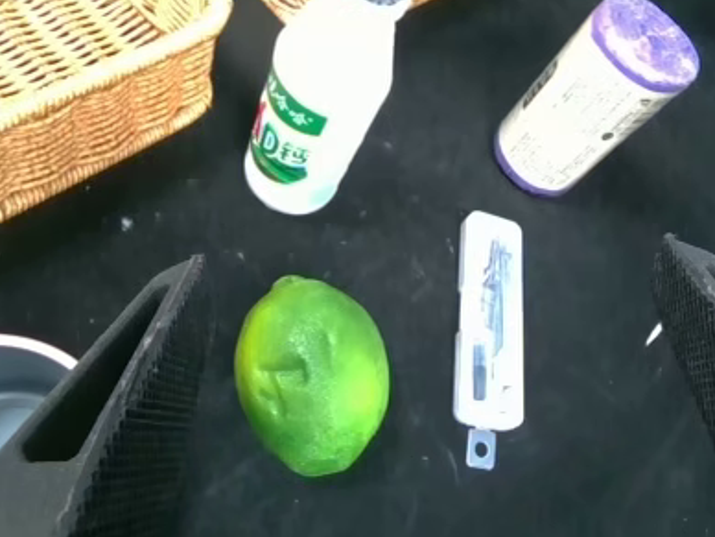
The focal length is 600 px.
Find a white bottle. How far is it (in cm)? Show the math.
Position in the image: (328, 83)
Edges: (273, 66), (385, 96)
Size in the image = √((385 - 273)² + (96 - 66)²) = 116 px
Actual size ≈ 4.8 cm
Distance = focal length × actual size / size in the image = 600 × 4.8 / 116 = 24.8 cm
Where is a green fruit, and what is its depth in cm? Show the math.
Position in the image: (312, 357)
Edges: (247, 317), (375, 431)
Size in the image = √((375 - 247)² + (431 - 317)²) = 171 px
Actual size ≈ 7.1 cm
Distance = focal length × actual size / size in the image = 600 × 7.1 / 171 = 24.9 cm
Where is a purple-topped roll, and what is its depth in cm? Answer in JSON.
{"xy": [623, 67], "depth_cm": 30.4}
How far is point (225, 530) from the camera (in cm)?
25.2
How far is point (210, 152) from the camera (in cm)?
32.1
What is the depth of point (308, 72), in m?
0.24
